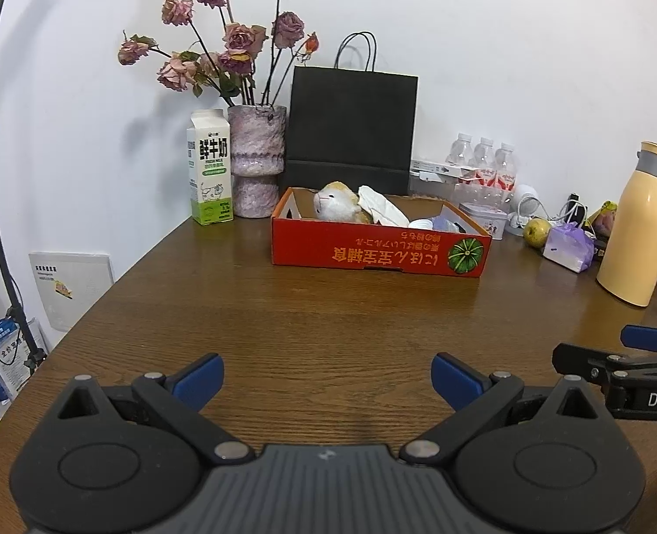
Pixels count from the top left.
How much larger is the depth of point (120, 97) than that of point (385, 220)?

approximately 5.5 inches

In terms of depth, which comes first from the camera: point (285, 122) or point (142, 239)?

point (285, 122)

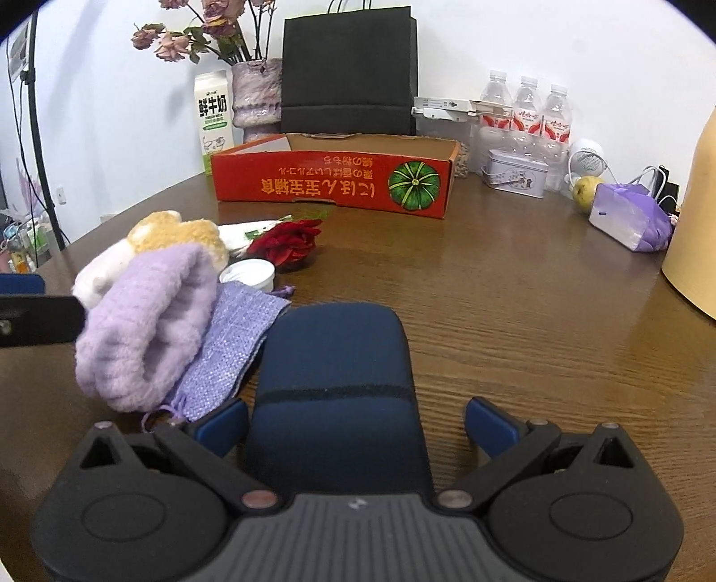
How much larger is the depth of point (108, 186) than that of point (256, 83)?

approximately 16.0 inches

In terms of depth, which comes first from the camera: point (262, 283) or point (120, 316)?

point (120, 316)

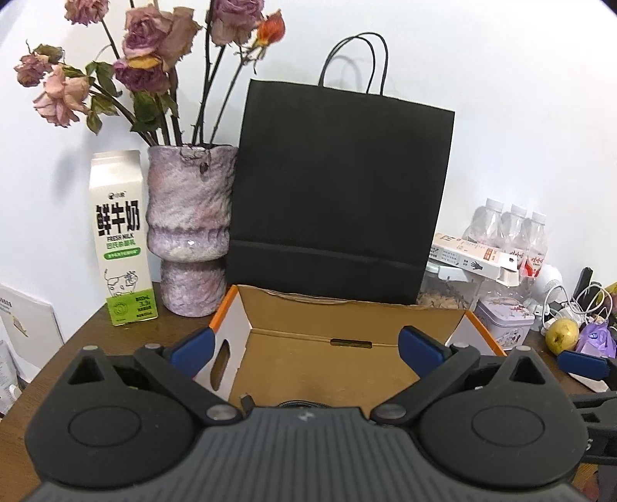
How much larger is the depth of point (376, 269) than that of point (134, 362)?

approximately 10.9 inches

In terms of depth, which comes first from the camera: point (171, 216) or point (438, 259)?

point (171, 216)

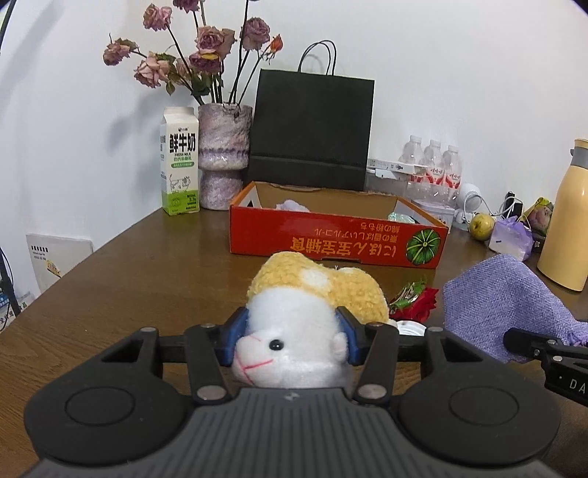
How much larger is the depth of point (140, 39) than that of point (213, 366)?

approximately 18.0 inches

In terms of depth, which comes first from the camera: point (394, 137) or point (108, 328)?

point (108, 328)

